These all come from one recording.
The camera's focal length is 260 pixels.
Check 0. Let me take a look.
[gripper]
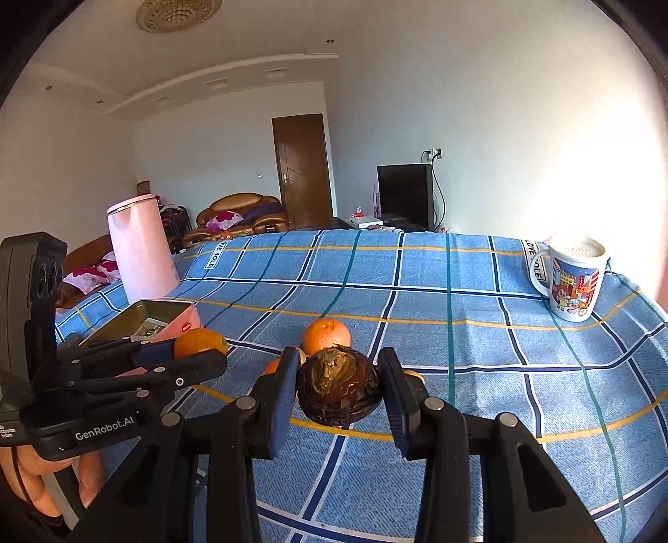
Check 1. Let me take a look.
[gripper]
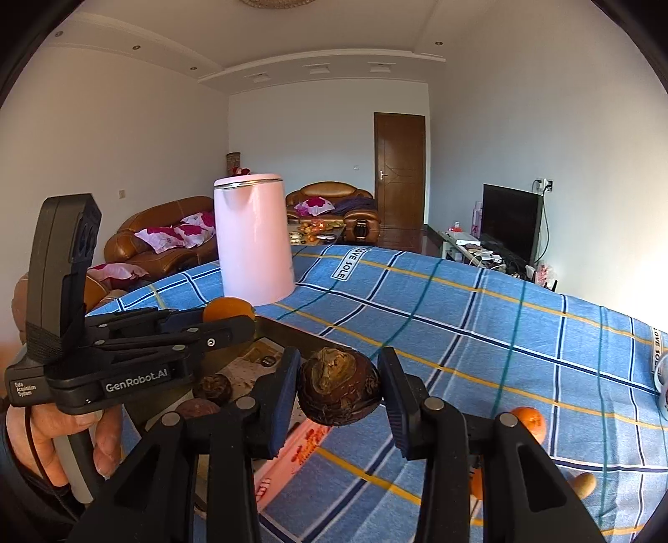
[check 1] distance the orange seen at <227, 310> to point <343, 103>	4.50 m
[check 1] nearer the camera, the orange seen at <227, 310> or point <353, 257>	The orange seen at <227, 310>
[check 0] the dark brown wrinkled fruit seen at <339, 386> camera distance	0.10 m
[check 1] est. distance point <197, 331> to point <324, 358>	0.08 m
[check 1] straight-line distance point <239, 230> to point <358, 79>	4.49 m
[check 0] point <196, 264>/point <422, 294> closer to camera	Point <422, 294>
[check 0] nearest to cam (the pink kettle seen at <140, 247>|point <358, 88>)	The pink kettle seen at <140, 247>
